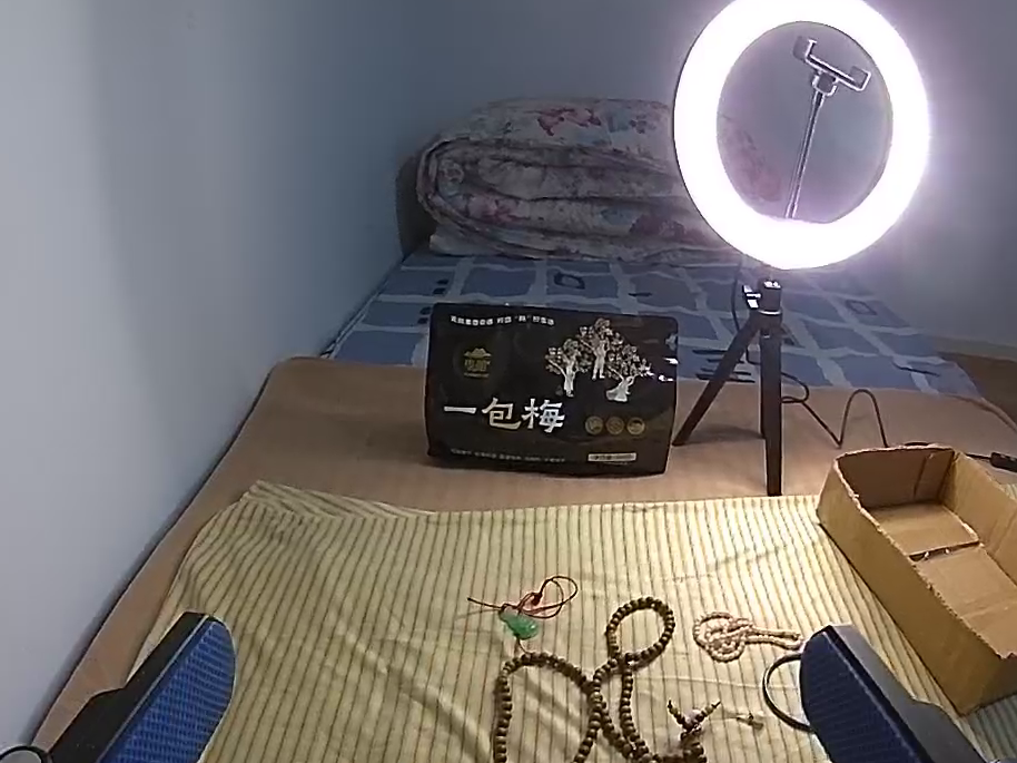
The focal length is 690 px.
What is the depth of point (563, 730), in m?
0.400
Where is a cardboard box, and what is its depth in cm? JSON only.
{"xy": [986, 593], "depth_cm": 48.1}
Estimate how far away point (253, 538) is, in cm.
54.3
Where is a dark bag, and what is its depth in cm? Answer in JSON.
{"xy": [529, 387], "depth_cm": 64.3}
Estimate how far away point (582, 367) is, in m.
0.642
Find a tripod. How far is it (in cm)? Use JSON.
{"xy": [763, 321], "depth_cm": 61.5}
